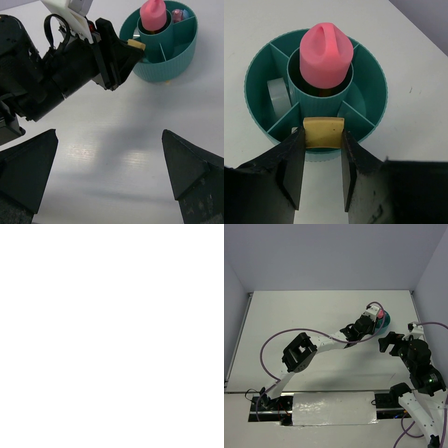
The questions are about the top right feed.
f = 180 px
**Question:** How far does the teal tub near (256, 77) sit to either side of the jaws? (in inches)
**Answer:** left: 3.0 inches

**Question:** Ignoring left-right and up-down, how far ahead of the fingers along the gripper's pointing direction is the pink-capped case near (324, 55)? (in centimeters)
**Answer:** ~3.0 centimeters

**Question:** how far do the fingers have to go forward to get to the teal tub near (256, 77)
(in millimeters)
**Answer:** ~76 millimeters

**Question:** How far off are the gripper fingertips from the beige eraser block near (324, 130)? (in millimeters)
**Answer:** ~6 millimeters

